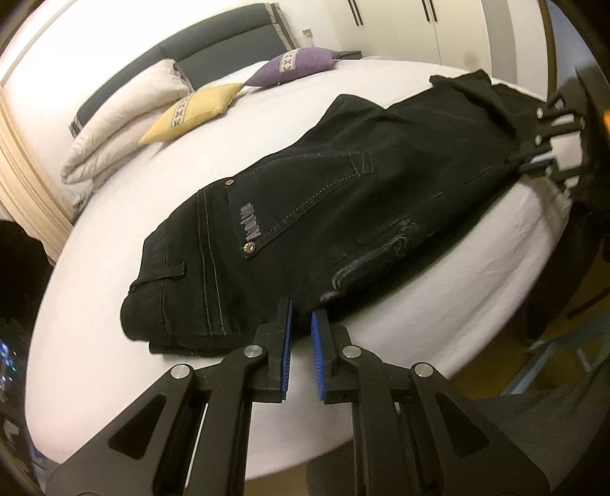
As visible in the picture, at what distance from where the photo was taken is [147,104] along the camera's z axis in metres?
0.96

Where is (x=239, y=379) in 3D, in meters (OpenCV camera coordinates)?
(-0.018, 0.039, 0.064)

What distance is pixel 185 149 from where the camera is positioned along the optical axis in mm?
645

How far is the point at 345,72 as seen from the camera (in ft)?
2.24

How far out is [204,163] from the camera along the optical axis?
0.48 meters

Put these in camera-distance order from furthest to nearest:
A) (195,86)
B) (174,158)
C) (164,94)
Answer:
(195,86) > (164,94) > (174,158)

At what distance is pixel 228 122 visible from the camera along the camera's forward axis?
2.157 feet

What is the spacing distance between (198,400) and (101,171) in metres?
1.69

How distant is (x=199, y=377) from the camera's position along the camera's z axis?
67 mm

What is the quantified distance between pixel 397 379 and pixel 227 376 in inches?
2.19

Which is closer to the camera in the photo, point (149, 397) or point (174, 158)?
point (149, 397)

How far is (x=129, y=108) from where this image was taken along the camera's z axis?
36.22 inches

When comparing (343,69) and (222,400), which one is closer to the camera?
(222,400)

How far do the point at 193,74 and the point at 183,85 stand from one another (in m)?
0.49

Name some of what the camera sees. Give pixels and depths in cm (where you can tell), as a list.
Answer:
- white bed (114,343)
- folded white duvet (119,123): 95.1 cm
- purple cushion (293,64): 76.3 cm
- dark headboard (214,50)
- yellow cushion (190,111): 74.4 cm

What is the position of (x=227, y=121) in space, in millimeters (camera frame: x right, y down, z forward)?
(-238, -425, 677)

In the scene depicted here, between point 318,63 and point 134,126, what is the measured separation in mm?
1056

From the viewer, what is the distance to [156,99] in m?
0.97
